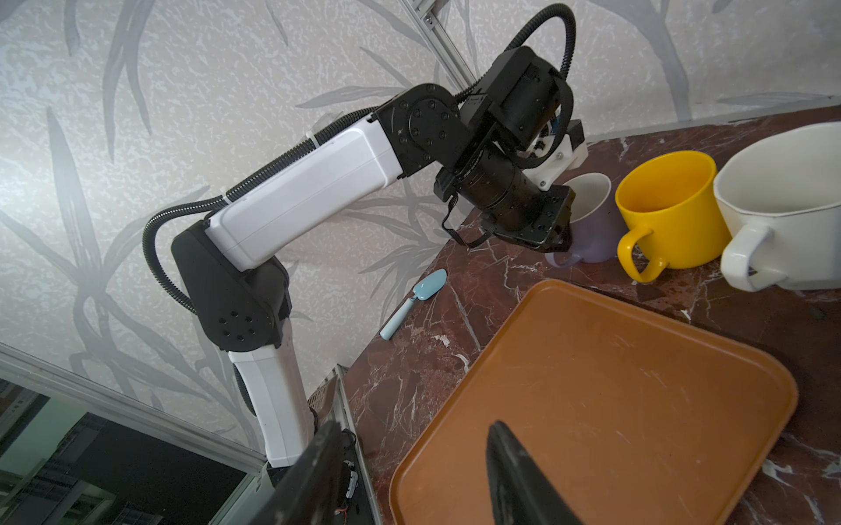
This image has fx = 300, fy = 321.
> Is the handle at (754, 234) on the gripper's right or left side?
Right
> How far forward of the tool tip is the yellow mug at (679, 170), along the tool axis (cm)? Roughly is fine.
Roughly 26 centimeters
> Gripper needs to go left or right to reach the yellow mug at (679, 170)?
Right
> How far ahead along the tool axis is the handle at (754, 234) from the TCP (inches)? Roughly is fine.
Roughly 6 inches
